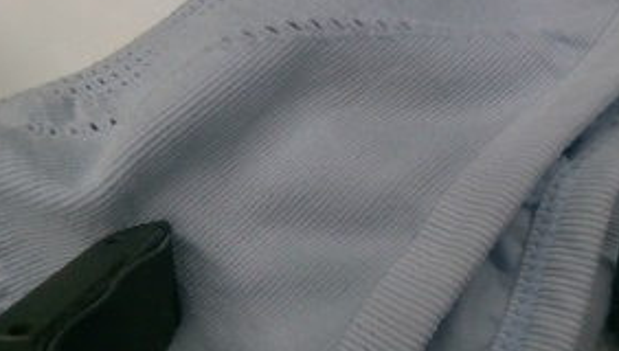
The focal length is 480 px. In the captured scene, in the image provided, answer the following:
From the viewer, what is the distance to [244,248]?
0.289 ft

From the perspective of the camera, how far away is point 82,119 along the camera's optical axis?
9.8 centimetres

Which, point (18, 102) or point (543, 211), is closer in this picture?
point (543, 211)

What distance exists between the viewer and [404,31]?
9.2 centimetres

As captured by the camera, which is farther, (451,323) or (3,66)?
(3,66)

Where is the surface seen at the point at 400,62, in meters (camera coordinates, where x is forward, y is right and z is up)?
(0.092, 0.018, 0.021)

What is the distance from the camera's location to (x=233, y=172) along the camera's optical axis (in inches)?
3.61

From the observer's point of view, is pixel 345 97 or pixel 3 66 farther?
pixel 3 66

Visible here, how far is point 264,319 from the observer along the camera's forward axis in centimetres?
8.4

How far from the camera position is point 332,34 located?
91 mm

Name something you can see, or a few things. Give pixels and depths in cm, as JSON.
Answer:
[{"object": "ribbed hem", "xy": [435, 266], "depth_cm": 7.5}]

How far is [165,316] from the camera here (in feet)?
0.271

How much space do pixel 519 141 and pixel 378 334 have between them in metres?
0.043

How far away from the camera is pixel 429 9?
0.313ft

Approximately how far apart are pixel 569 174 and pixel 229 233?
63 millimetres

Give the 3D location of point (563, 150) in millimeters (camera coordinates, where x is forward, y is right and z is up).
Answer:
(82, 45, 5)

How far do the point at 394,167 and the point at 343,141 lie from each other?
1.1 cm
